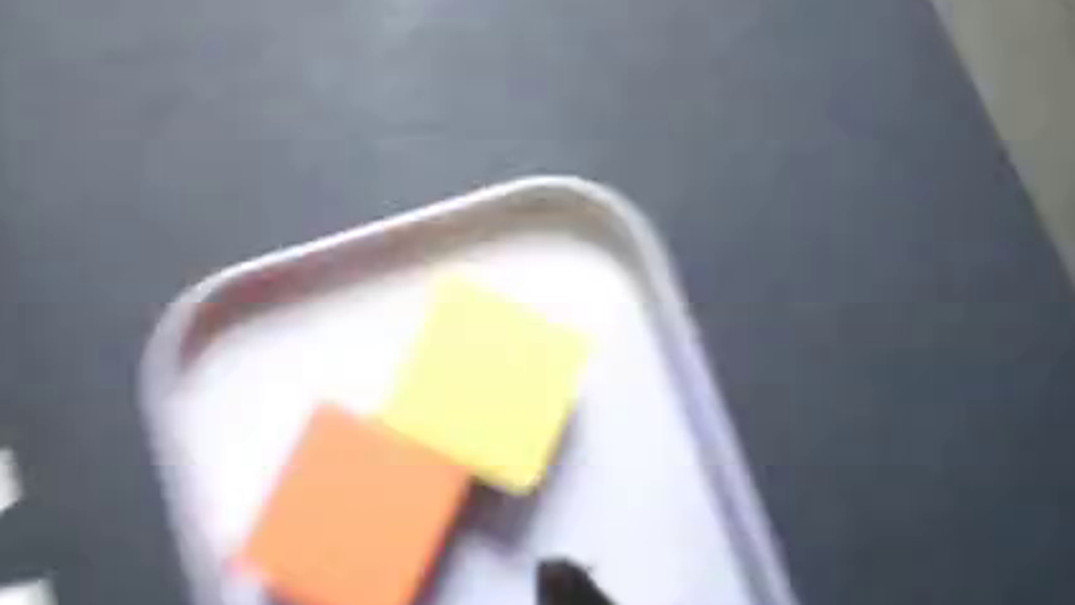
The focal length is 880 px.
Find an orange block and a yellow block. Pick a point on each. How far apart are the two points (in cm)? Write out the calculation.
Orange block: pixel (357, 517), depth ≈ 12.9 cm
Yellow block: pixel (489, 382), depth ≈ 13.3 cm
Offset across the image ≈ 2.7 cm
Depth offset = 13.3 - 12.9 = 0.4 cm
Straight-line distance = √(offset across the image² + depth offset²) = √(2.7² + 0.4²) = 2.7 cm
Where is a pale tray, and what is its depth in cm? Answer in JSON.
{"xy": [191, 339], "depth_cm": 14.6}
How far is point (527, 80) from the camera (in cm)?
15.6
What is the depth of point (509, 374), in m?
0.134
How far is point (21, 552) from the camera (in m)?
0.141
